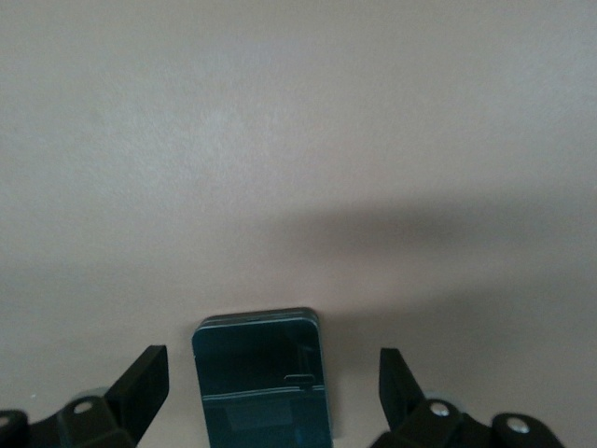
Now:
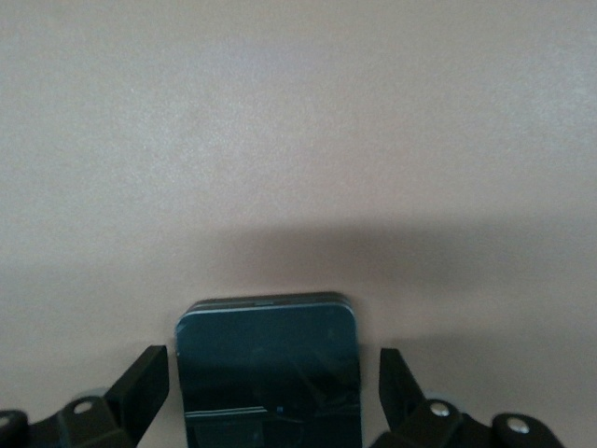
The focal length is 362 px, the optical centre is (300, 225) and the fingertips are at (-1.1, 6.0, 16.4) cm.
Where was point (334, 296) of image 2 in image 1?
[306, 311]
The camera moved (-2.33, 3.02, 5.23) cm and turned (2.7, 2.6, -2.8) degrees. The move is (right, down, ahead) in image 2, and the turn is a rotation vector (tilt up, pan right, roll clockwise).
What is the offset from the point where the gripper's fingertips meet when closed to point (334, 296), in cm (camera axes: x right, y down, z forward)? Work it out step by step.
Match in image 1: (306, 311)
Lens distortion: small
With the camera's turn undone = (306, 311) rotated by (-2.7, -2.6, 2.8) degrees = (285, 329)
Shift in x = 285 - 334 = -49 px
Pixels from centre = 285 - 300 = -15 px
Depth = (focal length * move right - pixels from centre * move ahead) / shift = (362 * (-2.33) - (-15) * 5.23) / (-49) = (-843.46 - (-78.45)) / (-49) = -765.01 / (-49) = 15.6 cm
Right of the camera = (x - centre x) * depth / focal length = (334 - 300) * 15.6 / 362 = 1.5 cm
Down from the camera = (y - centre y) * depth / focal length = (296 - 225) * 15.6 / 362 = 3.1 cm
Offset = (right, down, depth) - fingertips = (1.5, 3.1, 15.6) - (-1.1, 6.0, 16.4) = (2.6, -2.9, -0.8) cm
Would the fingertips close on that exact spot? no
